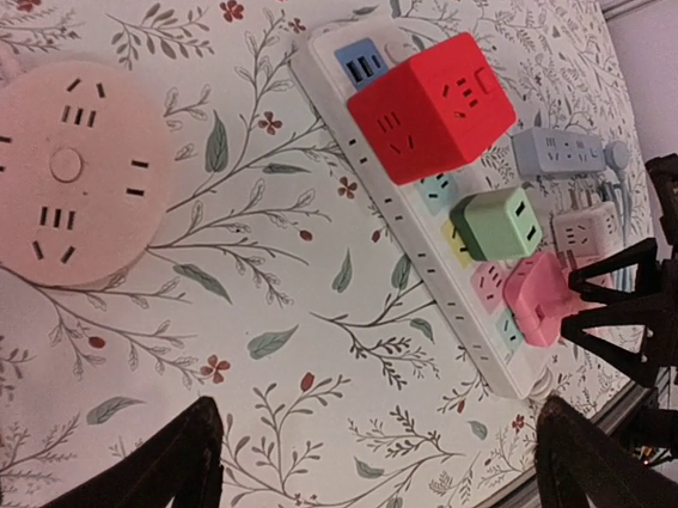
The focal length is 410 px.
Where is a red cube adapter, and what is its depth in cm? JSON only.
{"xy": [432, 114], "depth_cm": 18.7}
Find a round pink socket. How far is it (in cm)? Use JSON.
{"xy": [86, 155], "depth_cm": 14.2}
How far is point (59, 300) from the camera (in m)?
0.15
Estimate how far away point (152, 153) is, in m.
0.16
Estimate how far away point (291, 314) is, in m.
0.22
